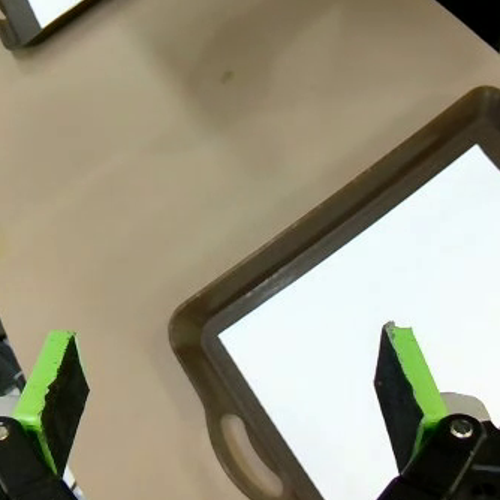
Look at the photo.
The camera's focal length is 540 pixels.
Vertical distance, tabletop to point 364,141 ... 0 mm
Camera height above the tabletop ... 479 mm
